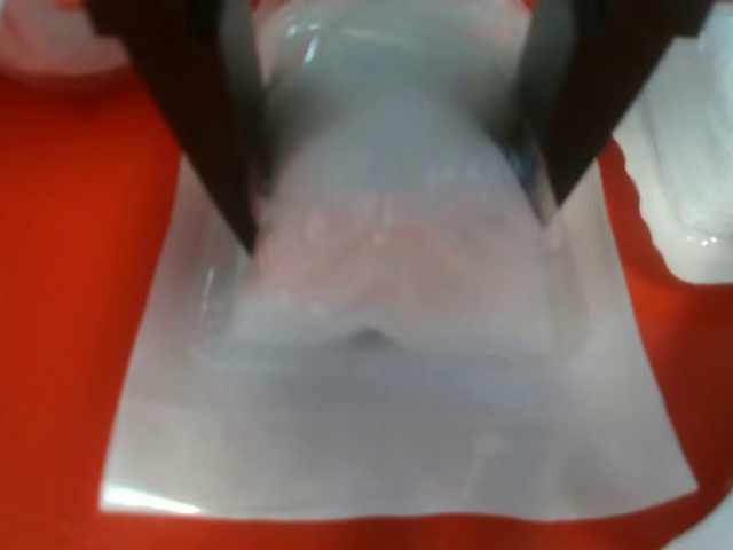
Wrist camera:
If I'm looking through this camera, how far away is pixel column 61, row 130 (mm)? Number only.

125

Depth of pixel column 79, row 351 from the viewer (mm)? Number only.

100

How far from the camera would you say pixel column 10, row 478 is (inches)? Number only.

3.5

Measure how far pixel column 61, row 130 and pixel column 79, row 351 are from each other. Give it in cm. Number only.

4.6

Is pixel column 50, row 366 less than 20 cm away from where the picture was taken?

yes

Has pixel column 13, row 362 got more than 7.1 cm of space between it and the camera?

yes

